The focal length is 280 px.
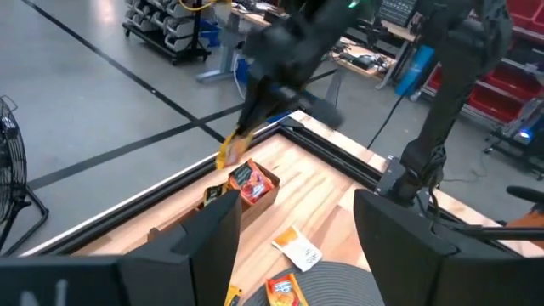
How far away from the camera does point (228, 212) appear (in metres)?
0.085

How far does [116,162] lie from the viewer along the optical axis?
5.415 feet

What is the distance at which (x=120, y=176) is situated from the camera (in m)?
1.580

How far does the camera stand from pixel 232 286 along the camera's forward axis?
1.345 feet

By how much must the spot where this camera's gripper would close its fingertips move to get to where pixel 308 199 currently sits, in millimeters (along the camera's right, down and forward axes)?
(67, 78, 500)

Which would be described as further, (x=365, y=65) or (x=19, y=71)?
(x=19, y=71)

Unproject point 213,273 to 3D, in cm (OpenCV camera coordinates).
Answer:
(-1.6, 3.2, 7.3)

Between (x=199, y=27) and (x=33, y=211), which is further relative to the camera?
(x=199, y=27)

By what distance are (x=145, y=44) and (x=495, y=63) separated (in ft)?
11.299

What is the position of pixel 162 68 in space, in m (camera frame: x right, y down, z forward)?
(-1.134, -0.885, 2.783)

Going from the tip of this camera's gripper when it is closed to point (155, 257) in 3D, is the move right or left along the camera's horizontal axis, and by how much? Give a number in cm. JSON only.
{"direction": "left", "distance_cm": 3.6}

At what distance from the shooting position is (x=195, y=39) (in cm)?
294.4

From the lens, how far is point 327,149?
0.770 meters

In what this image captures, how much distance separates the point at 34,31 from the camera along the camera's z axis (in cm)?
267.0

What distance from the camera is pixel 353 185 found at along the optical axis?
69.1 cm

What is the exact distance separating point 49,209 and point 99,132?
66.1 cm

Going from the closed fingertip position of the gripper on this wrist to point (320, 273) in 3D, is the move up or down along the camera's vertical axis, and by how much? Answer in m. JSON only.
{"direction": "down", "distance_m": 0.183}

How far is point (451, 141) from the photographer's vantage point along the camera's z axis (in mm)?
3277

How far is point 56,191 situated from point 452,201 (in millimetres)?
1730

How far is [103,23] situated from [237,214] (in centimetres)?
408.0

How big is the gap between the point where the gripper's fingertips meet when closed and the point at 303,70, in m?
0.214

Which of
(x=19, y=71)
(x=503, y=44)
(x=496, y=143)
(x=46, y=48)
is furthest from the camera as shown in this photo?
(x=496, y=143)

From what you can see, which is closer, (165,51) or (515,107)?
(165,51)

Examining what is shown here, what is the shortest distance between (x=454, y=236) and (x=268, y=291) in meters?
0.388

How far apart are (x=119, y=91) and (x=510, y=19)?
2.498 meters

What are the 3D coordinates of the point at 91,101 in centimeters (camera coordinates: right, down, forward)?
(-138.2, -40.7, 205.9)

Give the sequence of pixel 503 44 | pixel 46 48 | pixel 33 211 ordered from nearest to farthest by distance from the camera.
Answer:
pixel 503 44
pixel 33 211
pixel 46 48
